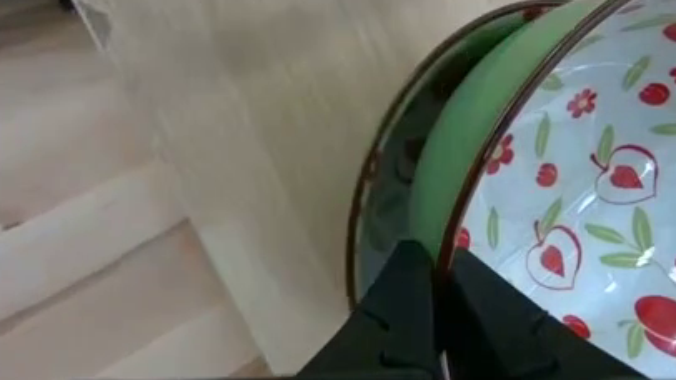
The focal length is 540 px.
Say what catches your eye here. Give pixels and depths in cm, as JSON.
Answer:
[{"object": "speckled bowl", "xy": [655, 170], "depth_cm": 15.1}]

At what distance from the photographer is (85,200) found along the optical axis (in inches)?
11.83

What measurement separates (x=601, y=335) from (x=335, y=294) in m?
0.084

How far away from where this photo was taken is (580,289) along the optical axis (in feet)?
0.503

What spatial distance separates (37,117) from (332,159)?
0.626 feet

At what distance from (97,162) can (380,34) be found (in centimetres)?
19.4

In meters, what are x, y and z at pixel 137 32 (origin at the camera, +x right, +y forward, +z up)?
(-0.053, 0.147, 0.042)

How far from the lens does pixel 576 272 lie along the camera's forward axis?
15.4 cm

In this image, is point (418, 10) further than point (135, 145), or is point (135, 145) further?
point (135, 145)

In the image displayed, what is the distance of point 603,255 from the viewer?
15.5cm

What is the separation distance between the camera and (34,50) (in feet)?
0.935

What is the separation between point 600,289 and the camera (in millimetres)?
154

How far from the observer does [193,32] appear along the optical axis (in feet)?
0.499

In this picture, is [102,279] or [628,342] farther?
[102,279]

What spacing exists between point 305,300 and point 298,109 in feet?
0.205

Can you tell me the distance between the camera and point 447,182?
98mm

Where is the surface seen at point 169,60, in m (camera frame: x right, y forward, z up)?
(-0.046, 0.151, 0.035)
